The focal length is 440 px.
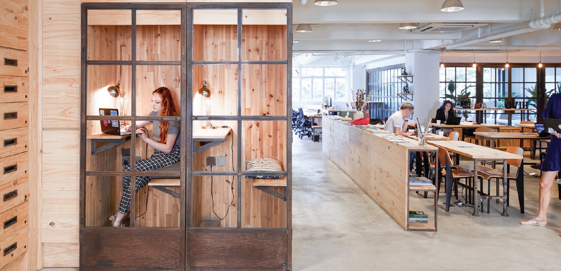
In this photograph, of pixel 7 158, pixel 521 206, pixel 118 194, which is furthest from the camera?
pixel 521 206

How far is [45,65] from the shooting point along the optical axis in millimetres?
3731

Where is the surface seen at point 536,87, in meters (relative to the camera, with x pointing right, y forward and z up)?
(8.78, 14.95, 1.64)

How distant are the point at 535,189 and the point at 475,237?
3.16 m

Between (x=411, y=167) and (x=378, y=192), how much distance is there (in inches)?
25.9

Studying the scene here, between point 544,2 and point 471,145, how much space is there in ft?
11.7

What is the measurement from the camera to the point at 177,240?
3761mm

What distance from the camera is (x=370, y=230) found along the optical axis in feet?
16.4

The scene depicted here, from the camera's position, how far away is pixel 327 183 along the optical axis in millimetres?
7695

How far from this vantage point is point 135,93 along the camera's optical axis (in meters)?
3.69

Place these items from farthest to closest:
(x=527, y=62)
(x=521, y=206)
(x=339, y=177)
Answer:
(x=527, y=62) > (x=339, y=177) > (x=521, y=206)

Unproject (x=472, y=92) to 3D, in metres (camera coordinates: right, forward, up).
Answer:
(6.59, 15.02, 1.49)

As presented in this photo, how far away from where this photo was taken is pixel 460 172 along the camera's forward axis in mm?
5994

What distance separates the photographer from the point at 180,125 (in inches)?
150

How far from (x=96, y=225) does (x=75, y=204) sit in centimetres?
35

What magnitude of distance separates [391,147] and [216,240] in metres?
2.59

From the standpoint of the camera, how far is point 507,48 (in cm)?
1231

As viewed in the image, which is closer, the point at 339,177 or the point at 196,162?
the point at 196,162

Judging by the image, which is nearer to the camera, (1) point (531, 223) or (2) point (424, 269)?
(2) point (424, 269)

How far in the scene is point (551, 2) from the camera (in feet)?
26.4

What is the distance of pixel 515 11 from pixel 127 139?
7738mm

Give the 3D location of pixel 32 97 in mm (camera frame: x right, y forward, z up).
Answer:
(-2061, 3646, 313)

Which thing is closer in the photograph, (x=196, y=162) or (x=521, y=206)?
(x=196, y=162)
